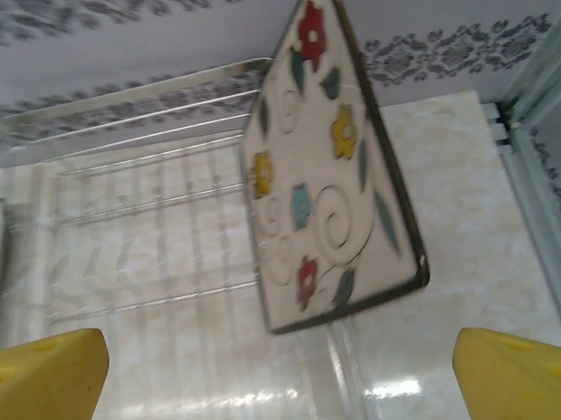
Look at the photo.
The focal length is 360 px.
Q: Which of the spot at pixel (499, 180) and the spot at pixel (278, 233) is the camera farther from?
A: spot at pixel (499, 180)
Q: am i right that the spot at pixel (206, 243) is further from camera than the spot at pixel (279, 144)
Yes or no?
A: yes
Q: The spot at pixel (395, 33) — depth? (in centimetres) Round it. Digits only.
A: 33
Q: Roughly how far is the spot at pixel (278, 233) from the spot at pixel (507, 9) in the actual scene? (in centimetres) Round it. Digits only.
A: 29
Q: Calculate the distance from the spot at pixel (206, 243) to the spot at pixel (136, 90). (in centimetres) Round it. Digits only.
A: 17
